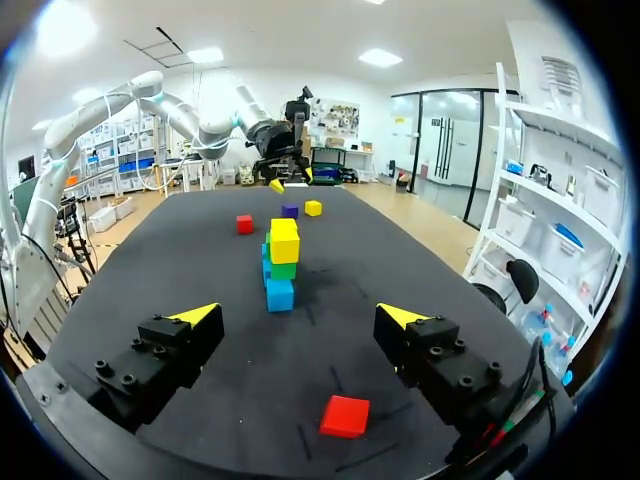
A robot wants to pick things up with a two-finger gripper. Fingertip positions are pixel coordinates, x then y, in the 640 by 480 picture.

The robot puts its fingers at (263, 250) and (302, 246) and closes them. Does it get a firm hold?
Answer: Yes

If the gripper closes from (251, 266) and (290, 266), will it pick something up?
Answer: No

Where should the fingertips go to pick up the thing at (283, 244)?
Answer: [[262, 255], [305, 254]]

